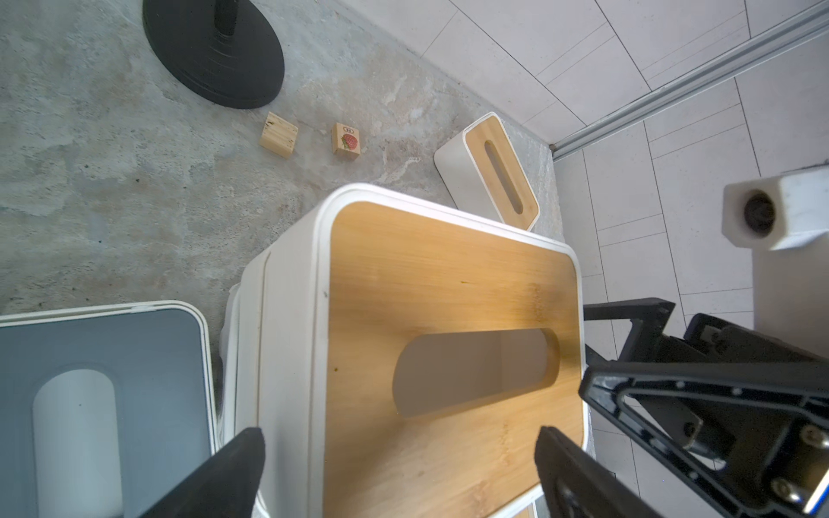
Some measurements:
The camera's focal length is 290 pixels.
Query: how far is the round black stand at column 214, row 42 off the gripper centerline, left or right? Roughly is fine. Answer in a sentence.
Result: The off-center distance of the round black stand at column 214, row 42 from the gripper centerline is 170 mm to the left.
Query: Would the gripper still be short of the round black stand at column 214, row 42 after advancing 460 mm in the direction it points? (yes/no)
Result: no
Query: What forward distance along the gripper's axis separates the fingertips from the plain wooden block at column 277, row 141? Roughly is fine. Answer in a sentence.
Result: The approach depth from the fingertips to the plain wooden block at column 277, row 141 is about 243 mm.
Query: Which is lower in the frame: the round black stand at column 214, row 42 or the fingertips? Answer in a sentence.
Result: In the frame, the fingertips appear lower than the round black stand at column 214, row 42.
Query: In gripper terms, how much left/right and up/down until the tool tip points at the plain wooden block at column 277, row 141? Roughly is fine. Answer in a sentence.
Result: In the plane at right angles to the fingers, the tool must move to align with the plain wooden block at column 277, row 141 by 121 mm to the left and 67 mm up.
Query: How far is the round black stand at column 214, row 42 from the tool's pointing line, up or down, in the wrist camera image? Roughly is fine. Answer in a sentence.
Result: In the eye-in-hand camera, the up/down gap between the gripper's aim and the round black stand at column 214, row 42 is 145 mm up.
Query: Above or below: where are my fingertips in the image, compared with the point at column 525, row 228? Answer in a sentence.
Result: In the image, the fingertips are below the point at column 525, row 228.
